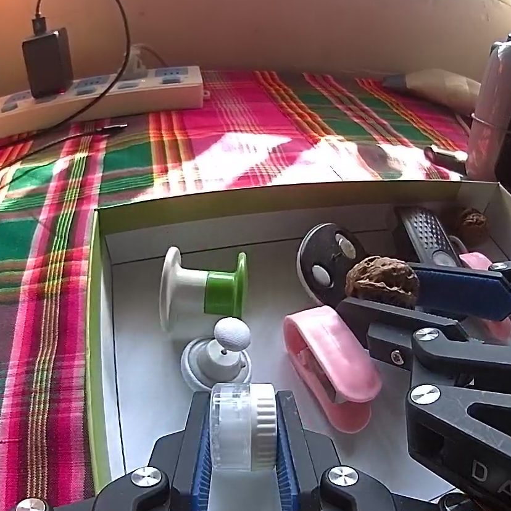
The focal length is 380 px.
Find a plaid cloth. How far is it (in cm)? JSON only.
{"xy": [24, 348], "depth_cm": 15.2}
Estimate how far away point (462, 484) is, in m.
0.066
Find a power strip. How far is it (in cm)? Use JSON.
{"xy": [165, 89], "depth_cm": 30.2}
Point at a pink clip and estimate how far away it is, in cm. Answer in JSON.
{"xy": [329, 359], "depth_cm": 12.6}
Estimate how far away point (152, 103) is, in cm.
30.9
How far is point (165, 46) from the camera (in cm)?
39.5
